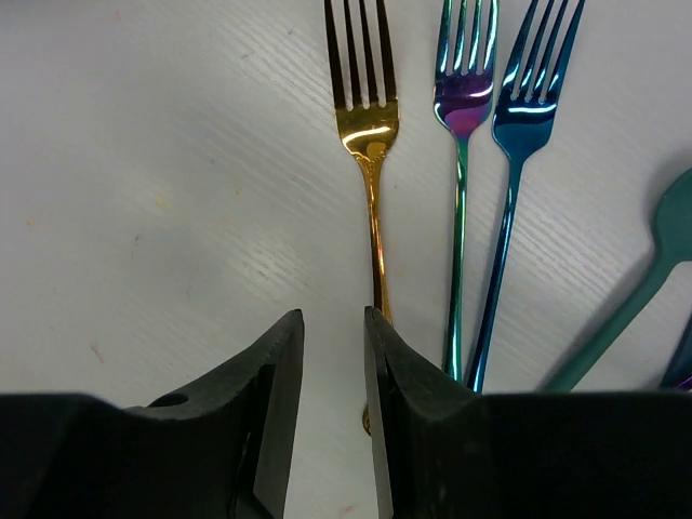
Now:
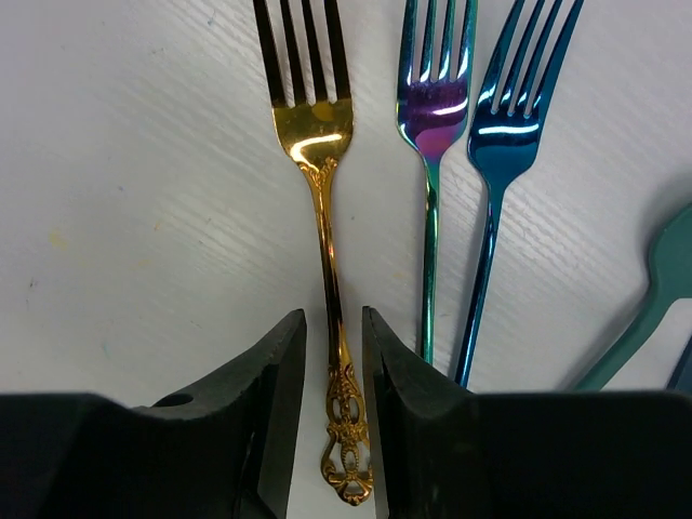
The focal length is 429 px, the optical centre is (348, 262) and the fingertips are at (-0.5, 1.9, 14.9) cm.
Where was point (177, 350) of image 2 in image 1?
[247, 300]
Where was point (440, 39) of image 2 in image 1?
[470, 36]
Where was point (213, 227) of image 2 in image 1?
[283, 197]
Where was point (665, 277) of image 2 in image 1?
[668, 241]
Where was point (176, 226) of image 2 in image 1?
[254, 193]
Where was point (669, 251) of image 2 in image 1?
[671, 216]
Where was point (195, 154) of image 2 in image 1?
[271, 139]
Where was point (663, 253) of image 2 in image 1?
[665, 218]
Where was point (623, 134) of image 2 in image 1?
[627, 116]
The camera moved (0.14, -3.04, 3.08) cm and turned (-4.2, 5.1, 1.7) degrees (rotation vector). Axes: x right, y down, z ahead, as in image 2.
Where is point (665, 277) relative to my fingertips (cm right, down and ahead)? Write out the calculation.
In image 1: (668, 241)
Lens distortion: small
With the camera's turn undone = (668, 241) rotated by (4.2, -5.1, -1.7) degrees = (613, 203)
Disparity in y = 203 - 277 = -74 px
Pixels from centre = 203 - 262 = -59 px
Depth = (focal length * move down - pixels from centre * move ahead) / disparity = (429 * (-3.04) - (-59) * 3.08) / (-74) = (-1304.16 - (-181.72)) / (-74) = -1122.44 / (-74) = 15.2 cm
Right of the camera = (x - centre x) * depth / focal length = (665 - 348) * 15.2 / 429 = 11.2 cm
Down from the camera = (y - centre y) * depth / focal length = (277 - 262) * 15.2 / 429 = 0.5 cm
From the fingertips = (right, down, depth) - fingertips = (11.2, 0.5, 15.2) - (-0.5, 1.9, 14.9) = (11.7, -1.4, 0.3) cm
Is that point where the fingertips would close? no
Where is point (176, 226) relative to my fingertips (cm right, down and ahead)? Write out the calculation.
In image 1: (254, 193)
Lens distortion: small
With the camera's turn undone = (254, 193) rotated by (4.2, -5.1, -1.7) degrees = (209, 162)
Disparity in y = 162 - 226 = -64 px
Pixels from centre = 162 - 262 = -100 px
Depth = (focal length * move down - pixels from centre * move ahead) / disparity = (429 * (-3.04) - (-100) * 3.08) / (-64) = (-1304.16 - (-308)) / (-64) = -996.16 / (-64) = 15.6 cm
Right of the camera = (x - centre x) * depth / focal length = (176 - 348) * 15.6 / 429 = -6.3 cm
Down from the camera = (y - centre y) * depth / focal length = (226 - 262) * 15.6 / 429 = -1.3 cm
From the fingertips = (right, down, depth) - fingertips = (-6.3, -1.3, 15.6) - (-0.5, 1.9, 14.9) = (-5.8, -3.2, 0.7) cm
Is that point where the fingertips would close? no
